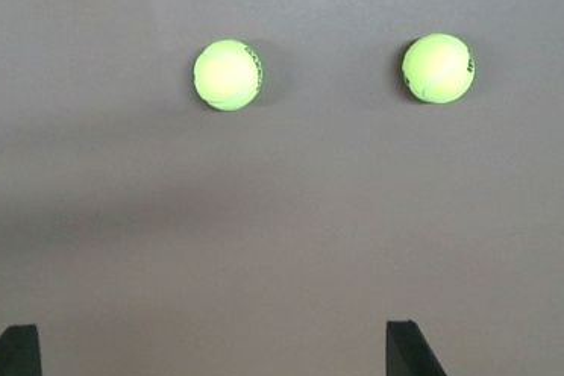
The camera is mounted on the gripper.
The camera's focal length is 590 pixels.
sideways move needed to align with the yellow-green tennis ball at (438, 62) (cm)? Leave out the unit. Positive means right.
18.9

Camera-to-yellow-green tennis ball at (438, 62) range (cm)? Leave out the unit.
55.0

wrist view, fingers at the yellow-green tennis ball at (438, 62), up or down?
up

